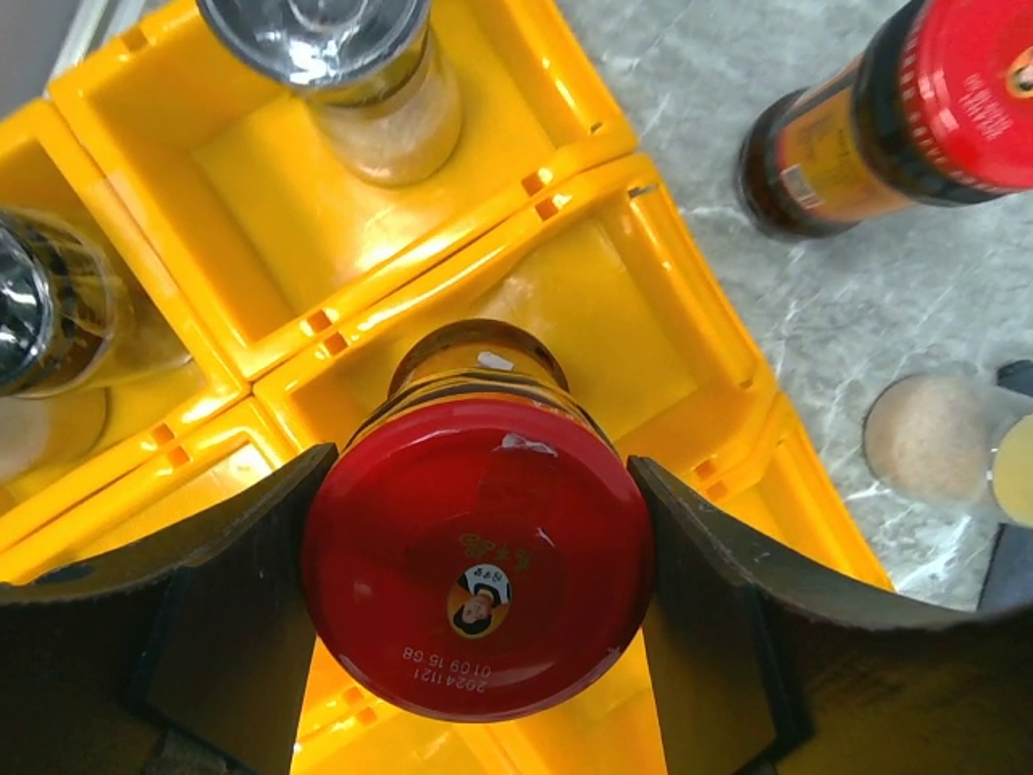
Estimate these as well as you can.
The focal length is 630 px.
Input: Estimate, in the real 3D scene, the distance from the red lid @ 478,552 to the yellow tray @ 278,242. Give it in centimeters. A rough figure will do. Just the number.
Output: 23
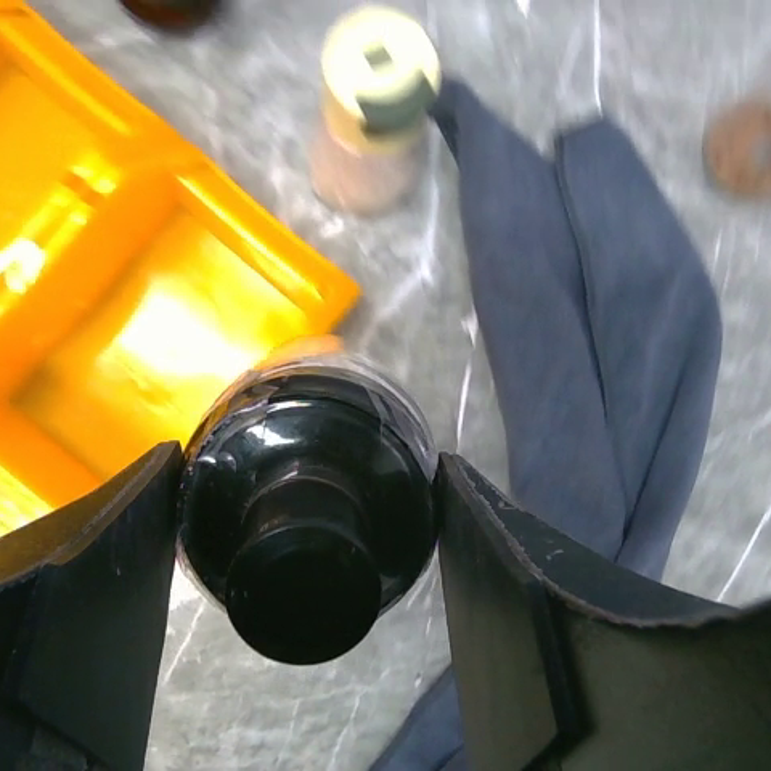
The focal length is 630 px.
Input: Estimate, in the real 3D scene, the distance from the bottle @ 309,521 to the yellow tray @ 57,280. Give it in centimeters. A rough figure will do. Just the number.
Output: 24
